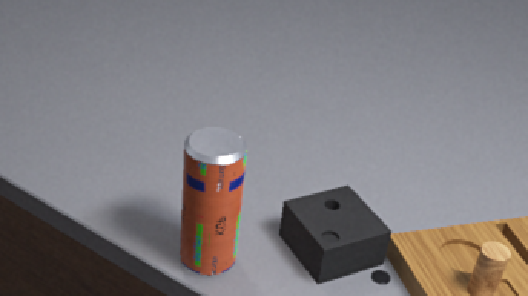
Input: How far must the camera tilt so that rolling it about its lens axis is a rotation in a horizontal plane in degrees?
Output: 56
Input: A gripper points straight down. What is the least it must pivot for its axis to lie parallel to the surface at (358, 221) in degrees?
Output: 90
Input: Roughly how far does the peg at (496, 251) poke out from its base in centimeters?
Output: 5
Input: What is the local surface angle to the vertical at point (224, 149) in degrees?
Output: 88
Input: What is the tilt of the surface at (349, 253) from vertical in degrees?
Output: 0
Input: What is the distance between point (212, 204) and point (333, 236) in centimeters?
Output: 13
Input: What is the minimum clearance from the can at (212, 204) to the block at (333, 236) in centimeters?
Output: 5
